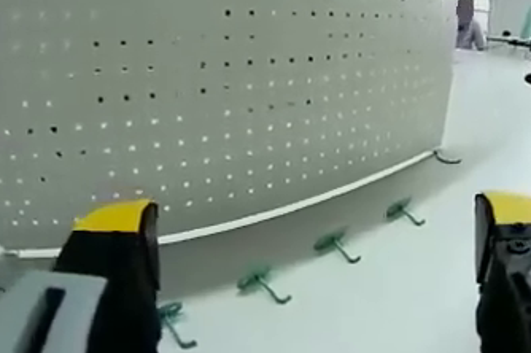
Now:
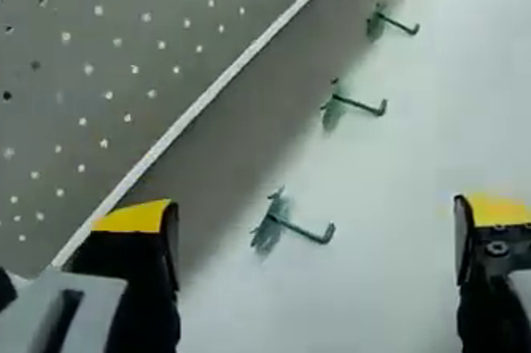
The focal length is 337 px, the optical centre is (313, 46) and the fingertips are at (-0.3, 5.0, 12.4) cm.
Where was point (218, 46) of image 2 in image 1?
[224, 205]
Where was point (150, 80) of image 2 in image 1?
[168, 200]
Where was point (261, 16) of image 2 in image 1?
[264, 201]
